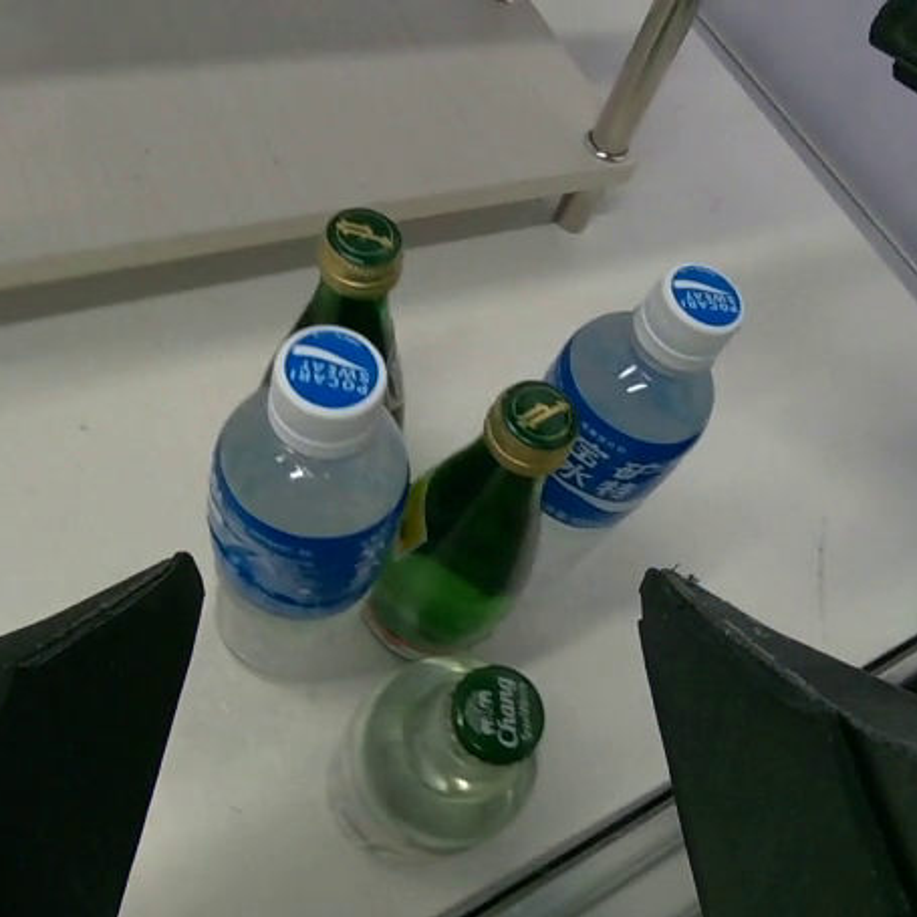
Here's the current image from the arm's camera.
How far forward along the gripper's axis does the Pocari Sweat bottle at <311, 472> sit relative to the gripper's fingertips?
66mm
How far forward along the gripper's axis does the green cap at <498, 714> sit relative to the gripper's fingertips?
8mm
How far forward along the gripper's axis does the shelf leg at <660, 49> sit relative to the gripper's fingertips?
387mm
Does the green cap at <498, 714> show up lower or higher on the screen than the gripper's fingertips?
lower
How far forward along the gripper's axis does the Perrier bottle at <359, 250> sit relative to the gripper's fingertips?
139mm
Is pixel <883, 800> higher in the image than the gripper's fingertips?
no
